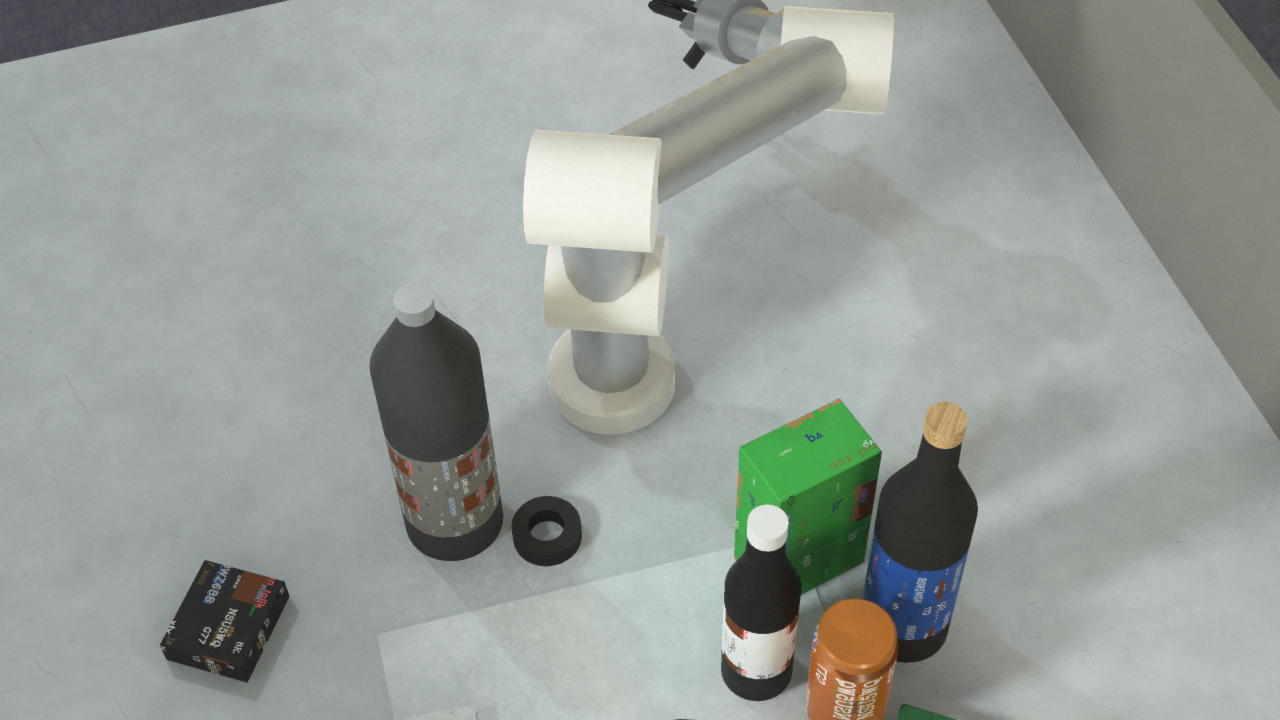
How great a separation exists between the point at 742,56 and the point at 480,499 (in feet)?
1.67

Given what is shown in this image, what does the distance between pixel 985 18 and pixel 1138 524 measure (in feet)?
2.20

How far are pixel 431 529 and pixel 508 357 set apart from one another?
0.24 m

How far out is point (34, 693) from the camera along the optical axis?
1480 mm

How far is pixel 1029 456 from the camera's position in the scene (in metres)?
1.61

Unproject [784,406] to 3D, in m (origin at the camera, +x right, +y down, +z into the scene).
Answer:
(0.135, 0.044, 1.648)

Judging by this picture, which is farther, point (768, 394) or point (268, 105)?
point (268, 105)

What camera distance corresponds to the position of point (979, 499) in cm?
158.2

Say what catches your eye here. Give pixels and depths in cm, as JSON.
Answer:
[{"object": "bottle", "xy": [923, 537], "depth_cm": 133.3}]

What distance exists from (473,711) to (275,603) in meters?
0.20

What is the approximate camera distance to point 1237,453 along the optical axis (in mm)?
1608

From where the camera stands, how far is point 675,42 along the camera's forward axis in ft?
6.41

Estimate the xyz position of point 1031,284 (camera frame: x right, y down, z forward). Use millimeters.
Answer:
(386, -74, 1734)

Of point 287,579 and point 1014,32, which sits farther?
point 1014,32

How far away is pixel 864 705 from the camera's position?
1.38 meters

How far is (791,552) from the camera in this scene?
1452mm

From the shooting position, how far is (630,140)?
4.494ft

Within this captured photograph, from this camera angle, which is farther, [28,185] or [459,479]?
[28,185]
